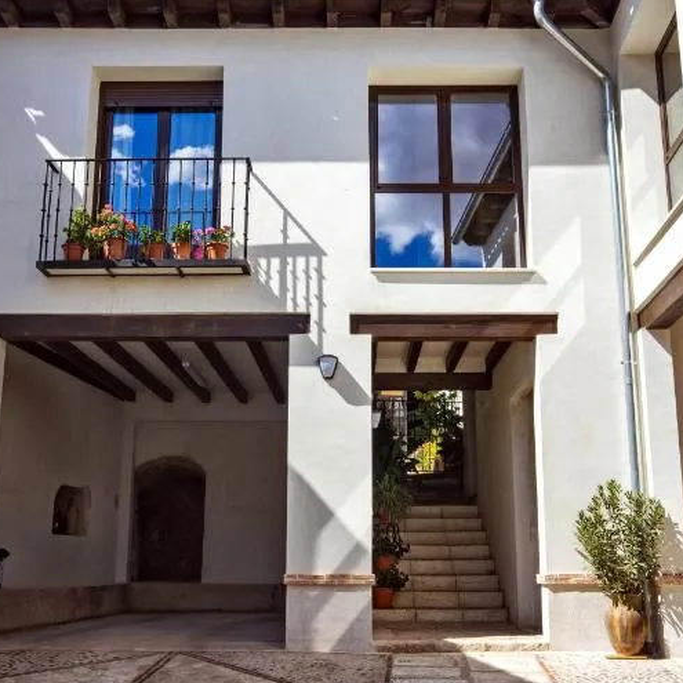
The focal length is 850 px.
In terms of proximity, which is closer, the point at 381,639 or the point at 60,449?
the point at 381,639

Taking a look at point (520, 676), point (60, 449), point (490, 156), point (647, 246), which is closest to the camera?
point (520, 676)

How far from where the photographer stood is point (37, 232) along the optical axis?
795 centimetres

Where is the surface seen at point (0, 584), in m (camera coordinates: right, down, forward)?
(-3.53, 2.52, 8.79)

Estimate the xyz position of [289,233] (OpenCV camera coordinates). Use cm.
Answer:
(-48, -99, 787)

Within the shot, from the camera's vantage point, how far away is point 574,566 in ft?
23.3

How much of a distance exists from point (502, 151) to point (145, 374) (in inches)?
196

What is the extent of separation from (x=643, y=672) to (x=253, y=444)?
7023 mm

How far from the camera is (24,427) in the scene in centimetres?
938

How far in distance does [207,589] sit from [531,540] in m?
5.00

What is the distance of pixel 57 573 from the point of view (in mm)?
9989

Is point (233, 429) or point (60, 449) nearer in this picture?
point (60, 449)

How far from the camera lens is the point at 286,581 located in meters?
7.11

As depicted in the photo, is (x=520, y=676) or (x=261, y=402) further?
(x=261, y=402)

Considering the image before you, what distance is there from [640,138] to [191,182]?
13.8 feet

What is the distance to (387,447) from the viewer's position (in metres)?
9.86

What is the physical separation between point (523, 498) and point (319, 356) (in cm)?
280

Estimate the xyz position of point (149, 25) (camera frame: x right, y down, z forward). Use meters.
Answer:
(-1.86, -3.06, 8.38)

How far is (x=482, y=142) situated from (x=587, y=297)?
6.33ft

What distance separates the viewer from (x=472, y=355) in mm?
9641

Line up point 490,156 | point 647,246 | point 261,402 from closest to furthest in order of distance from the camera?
point 647,246, point 490,156, point 261,402

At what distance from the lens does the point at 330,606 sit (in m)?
7.08

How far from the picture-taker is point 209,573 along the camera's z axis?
11.7 meters
